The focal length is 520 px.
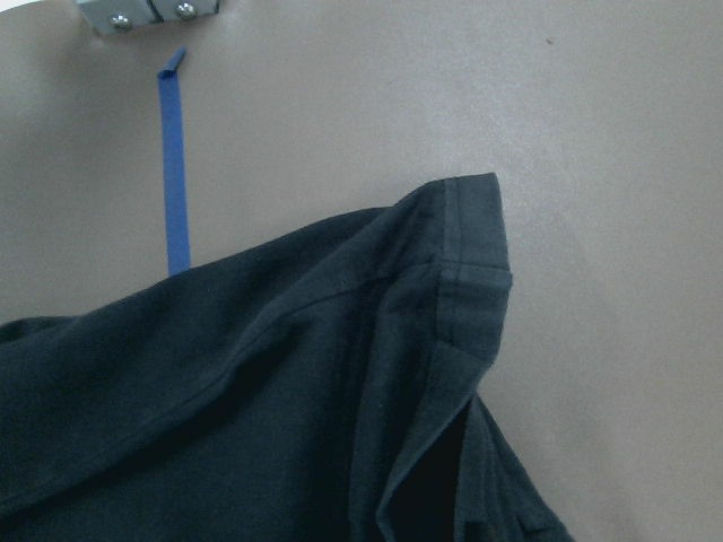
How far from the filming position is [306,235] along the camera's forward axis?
21.5cm

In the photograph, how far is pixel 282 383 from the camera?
0.195m

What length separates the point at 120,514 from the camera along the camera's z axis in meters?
0.189

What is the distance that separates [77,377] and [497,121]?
20.7 cm

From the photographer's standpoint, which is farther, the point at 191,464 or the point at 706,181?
the point at 706,181

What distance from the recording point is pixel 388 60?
25.5cm

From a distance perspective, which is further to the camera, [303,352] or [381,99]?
[381,99]

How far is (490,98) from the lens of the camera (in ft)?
0.804

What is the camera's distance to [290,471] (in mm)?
187

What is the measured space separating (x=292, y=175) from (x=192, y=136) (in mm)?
54

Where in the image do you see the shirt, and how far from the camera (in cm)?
(453, 281), 19.5 cm

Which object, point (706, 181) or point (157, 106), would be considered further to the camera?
point (157, 106)

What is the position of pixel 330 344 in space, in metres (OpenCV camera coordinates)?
(-0.012, 0.029, 0.198)

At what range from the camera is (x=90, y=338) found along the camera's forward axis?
0.200m

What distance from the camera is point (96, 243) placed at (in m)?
0.236

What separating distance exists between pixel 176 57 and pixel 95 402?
0.169m

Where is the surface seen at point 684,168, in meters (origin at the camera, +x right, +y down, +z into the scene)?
(0.141, -0.044, 0.228)

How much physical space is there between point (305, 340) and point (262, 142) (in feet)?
0.335
